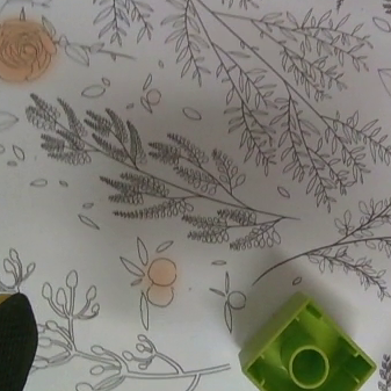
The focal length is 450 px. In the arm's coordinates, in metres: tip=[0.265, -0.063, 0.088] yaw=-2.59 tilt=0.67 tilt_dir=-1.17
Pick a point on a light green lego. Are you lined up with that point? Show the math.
Light green lego: at (308, 364)
Spot straight below the gripper: (227, 284)
Gap right in the picture ≈ 0.025 m
Gap up in the picture ≈ -0.026 m
Picture right, in the arm's axes = (cos(yaw), sin(yaw)) = (cos(-2.59), sin(-2.59)) = (-0.852, -0.524)
Picture up, in the arm's axes = (-sin(yaw), cos(yaw)) = (0.524, -0.852)
Move = gap right * picture right + gap up * picture up = 0.025 * (-0.852, -0.524) + (-0.026) * (0.524, -0.852) = (-0.035, 0.009) m
Target = tip + move = (0.265, -0.063) + (-0.035, 0.009) = (0.230, -0.054) m
Distance to move = sqrt((-0.035)^2 + 0.009^2) = 0.036 m
Lined up (within 0.02 m)? 0.036 >= 0.02, so no
